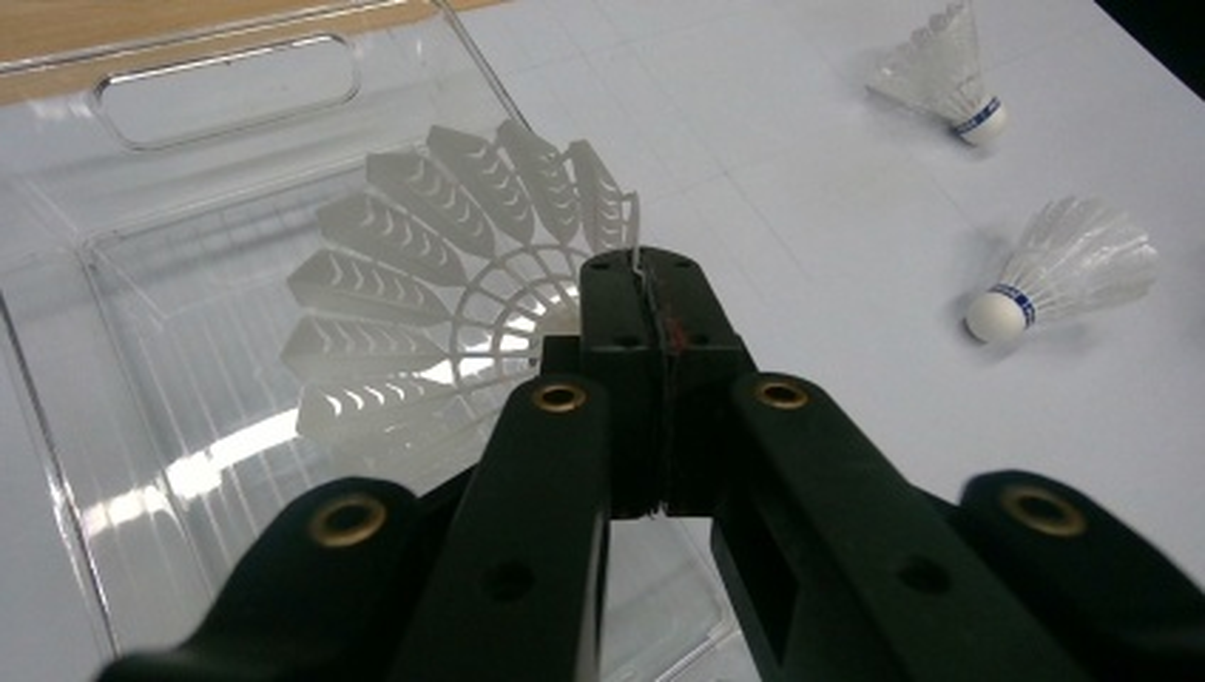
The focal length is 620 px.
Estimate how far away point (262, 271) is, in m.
0.25
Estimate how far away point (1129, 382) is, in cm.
32.4
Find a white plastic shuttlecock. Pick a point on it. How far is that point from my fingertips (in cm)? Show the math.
Where the fingertips would meet: at (630, 314), depth: about 10.8 cm
White plastic shuttlecock: at (1081, 262), depth: about 29.5 cm
Forward = object depth - fingertip depth = 29.5 - 10.8 = 18.7 cm
Right of the fingertips: about 22.6 cm
Down from the fingertips: about -3.3 cm
Distance = sqrt(forward^2 + right^2 + down^2) = sqrt(18.7^2 + 22.6^2 + (-3.3)^2) = 29.5 cm
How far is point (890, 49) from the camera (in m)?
0.41
